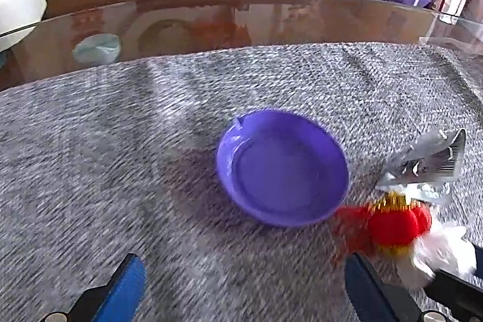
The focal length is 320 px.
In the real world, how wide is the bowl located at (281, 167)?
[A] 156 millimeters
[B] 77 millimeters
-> [B]
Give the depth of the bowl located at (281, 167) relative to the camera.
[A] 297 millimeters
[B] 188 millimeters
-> [B]
